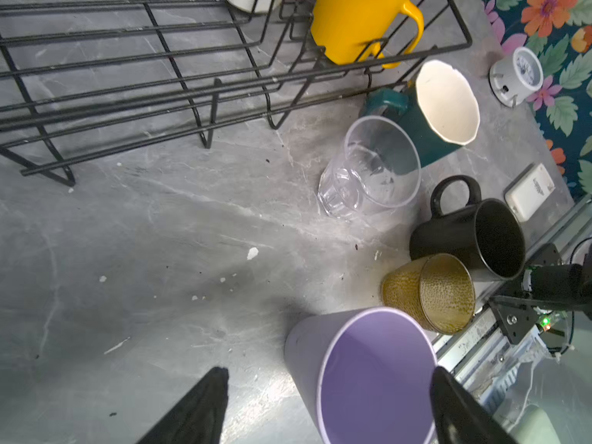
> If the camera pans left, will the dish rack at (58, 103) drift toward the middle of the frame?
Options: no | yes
yes
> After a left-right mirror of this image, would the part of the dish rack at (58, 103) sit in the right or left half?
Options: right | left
right
